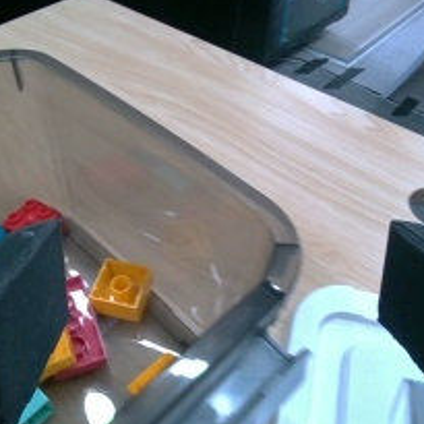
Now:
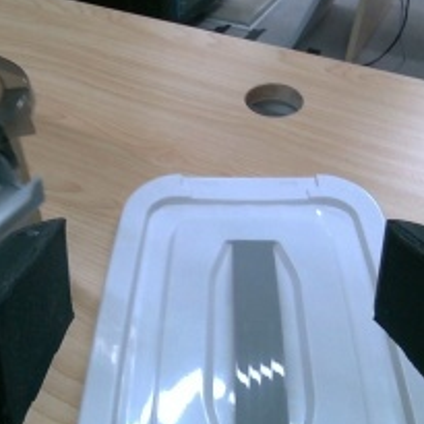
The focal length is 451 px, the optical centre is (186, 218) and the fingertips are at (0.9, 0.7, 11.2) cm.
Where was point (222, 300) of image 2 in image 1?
out of view
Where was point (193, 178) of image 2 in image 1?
[364, 293]
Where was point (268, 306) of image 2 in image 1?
out of view
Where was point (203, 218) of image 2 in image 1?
[378, 344]
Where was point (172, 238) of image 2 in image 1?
[345, 361]
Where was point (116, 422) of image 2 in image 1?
out of view
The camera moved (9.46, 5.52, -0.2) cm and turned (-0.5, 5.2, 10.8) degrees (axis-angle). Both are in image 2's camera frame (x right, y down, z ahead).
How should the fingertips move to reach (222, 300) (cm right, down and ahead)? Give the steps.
Same point in image 1: out of view, so can't triangulate
Depth ≈ 25.8 cm
Right of the camera = (x − centre x) × depth / focal length = (222 − 186) × 25.8 / 451 = 2.1 cm
Down from the camera = (y − centre y) × depth / focal length = (300 − 218) × 25.8 / 451 = 4.7 cm
Offset = (right, down, depth) − fingertips = (2.1, 4.7, 25.8) − (0.9, 0.7, 11.2) = (1.2, 4.0, 14.6) cm
Between the fingers? no
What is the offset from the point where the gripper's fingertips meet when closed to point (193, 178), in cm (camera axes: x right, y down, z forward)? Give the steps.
Same point in image 1: (364, 293)
Lens distortion: small
Corrected for the turn = (364, 293) rotated by (0.5, -5.2, -10.8) degrees = (328, 257)
Shift in x = 328 − 193 = 135 px
Pixels from centre = 328 − 186 = 142 px
Depth = (focal length × move right − pixels from centre × move ahead) / shift = (451 × 9.46 − 142 × (-0.2)) / 135 = (4266.46 − (-28.4)) / 135 = 4294.86 / 135 = 31.8 cm
Right of the camera = (x − centre x) × depth / focal length = (193 − 186) × 31.8 / 451 = 0.5 cm
Down from the camera = (y − centre y) × depth / focal length = (178 − 218) × 31.8 / 451 = -2.8 cm
Offset = (right, down, depth) − fingertips = (0.5, -2.8, 31.8) − (0.9, 0.7, 11.2) = (-0.4, -3.5, 20.6) cm
Between the fingers? no
